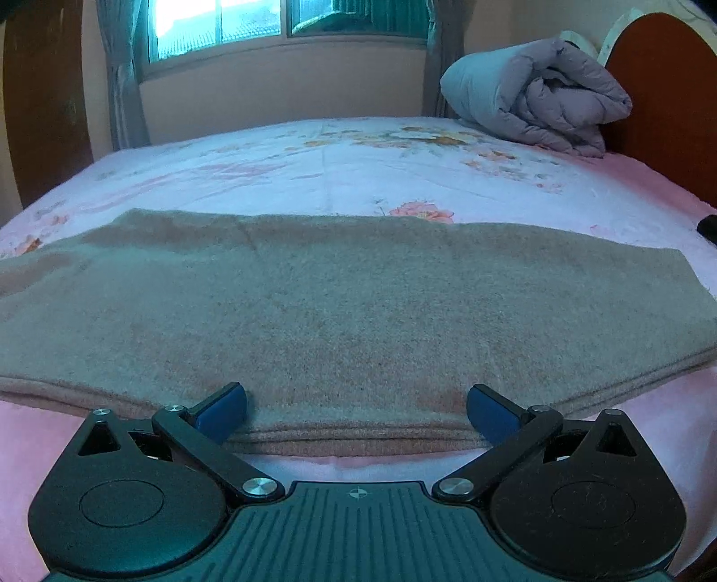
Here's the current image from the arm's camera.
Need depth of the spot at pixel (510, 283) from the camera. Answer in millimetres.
That's 186 mm.
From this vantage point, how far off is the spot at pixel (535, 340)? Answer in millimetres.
The camera is 153 mm from the spot at pixel (535, 340).
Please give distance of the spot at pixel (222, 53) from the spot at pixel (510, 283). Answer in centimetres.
Around 186.1 cm, point to point.
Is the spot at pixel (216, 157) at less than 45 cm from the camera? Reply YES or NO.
NO
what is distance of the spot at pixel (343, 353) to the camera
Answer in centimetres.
Estimated at 15.0 cm.
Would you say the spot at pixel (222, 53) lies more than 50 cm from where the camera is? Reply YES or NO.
YES
